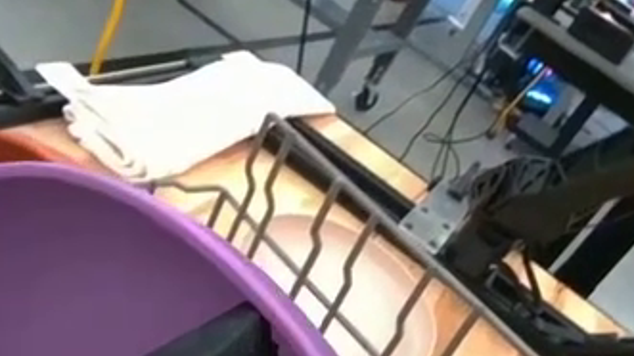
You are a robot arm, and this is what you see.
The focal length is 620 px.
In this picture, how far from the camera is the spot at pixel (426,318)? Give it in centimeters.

approximately 57.1 cm

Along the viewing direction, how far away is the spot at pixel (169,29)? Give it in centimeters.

approximately 280.0 cm

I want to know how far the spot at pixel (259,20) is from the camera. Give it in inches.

approximately 131.3 in

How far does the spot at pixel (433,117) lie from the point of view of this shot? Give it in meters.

approximately 3.272 m

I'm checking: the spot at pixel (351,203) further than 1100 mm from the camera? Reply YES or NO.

NO

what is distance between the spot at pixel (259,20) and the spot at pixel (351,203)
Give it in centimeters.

approximately 281.7 cm

